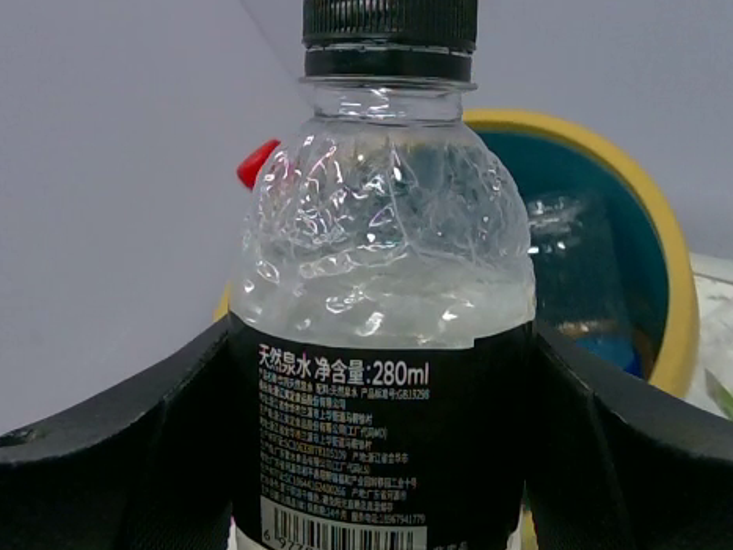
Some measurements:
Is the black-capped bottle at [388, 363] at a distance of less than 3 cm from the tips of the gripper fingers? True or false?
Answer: false
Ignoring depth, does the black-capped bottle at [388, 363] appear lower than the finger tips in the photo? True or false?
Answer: true
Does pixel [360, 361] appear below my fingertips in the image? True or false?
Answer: true
